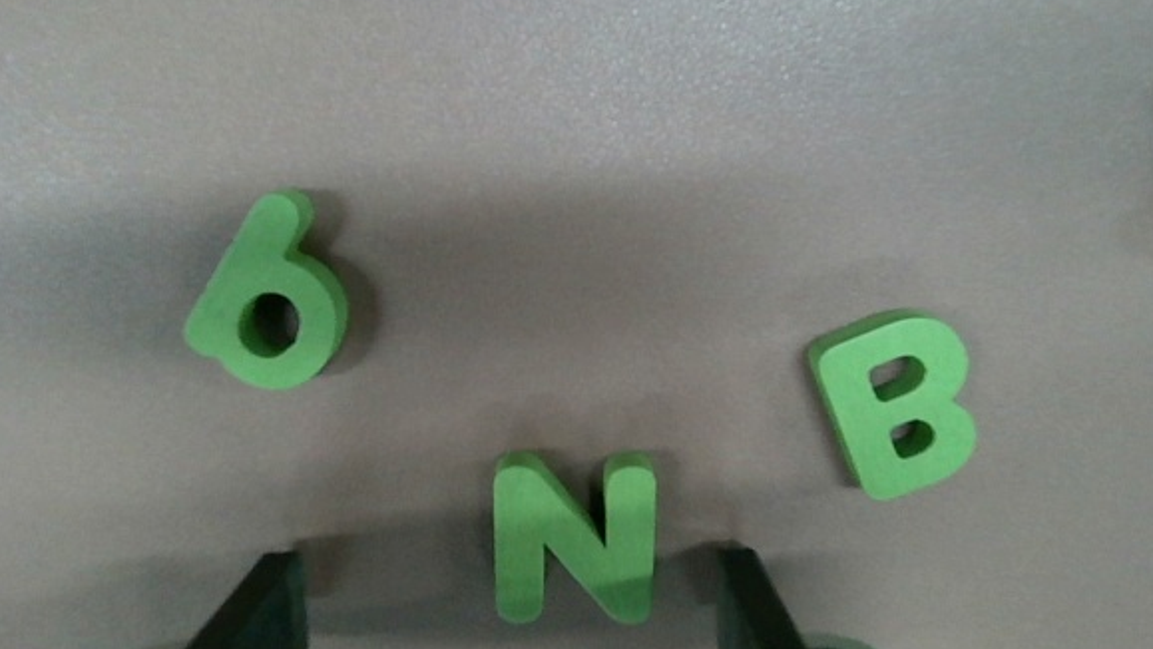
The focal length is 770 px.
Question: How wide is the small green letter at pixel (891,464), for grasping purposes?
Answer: Roughly 1 inch.

